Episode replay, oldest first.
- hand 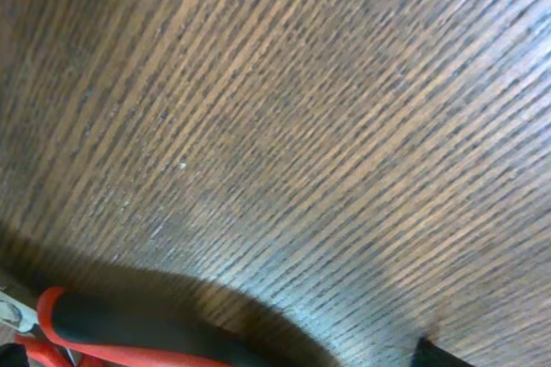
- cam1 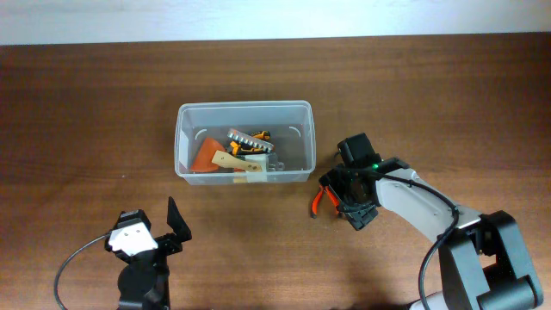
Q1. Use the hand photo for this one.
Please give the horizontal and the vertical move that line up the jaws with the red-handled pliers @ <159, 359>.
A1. 13 millimetres to the left and 3 millimetres up

